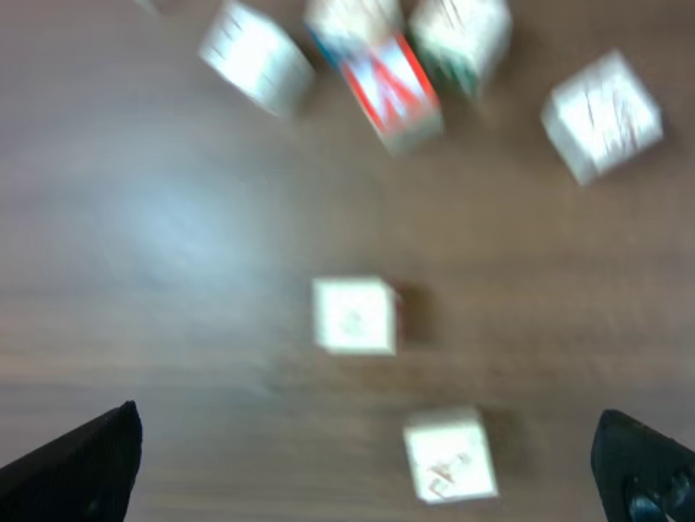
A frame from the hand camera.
Project the centers of the bird cube at <249, 50> and the aeroplane cube at <385, 74> onto the image's horizontal axis. Which end of the resulting interval, left or right, comes from the bird cube at <249, 50>? Answer: left
If this photo were printed on thin paper and held up to a light, would the aeroplane cube at <385, 74> look to the right or left of the bird cube at <249, 50> when seen from the front? Answer: right
